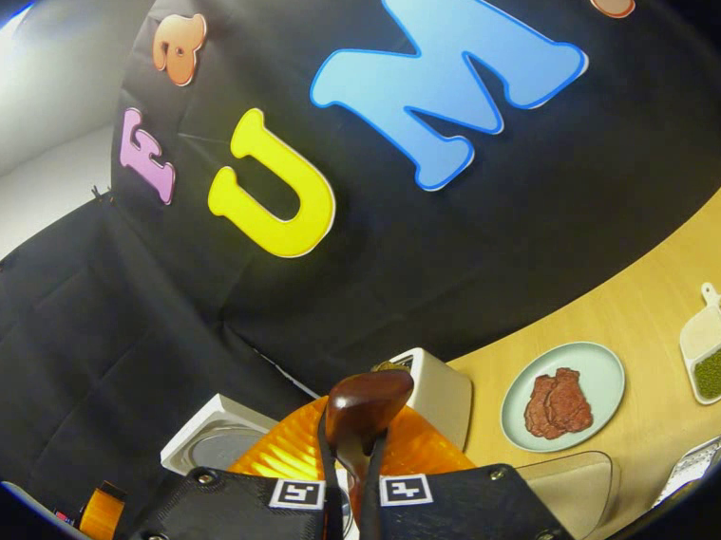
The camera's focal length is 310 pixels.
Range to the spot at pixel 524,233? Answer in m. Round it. 0.41 m.
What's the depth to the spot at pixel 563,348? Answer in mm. 397 mm.
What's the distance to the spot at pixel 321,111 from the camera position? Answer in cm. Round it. 42 cm.
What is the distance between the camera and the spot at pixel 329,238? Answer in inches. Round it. 22 in.
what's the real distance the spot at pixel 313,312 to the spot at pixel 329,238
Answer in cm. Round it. 23 cm.
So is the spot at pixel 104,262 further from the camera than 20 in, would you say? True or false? True.
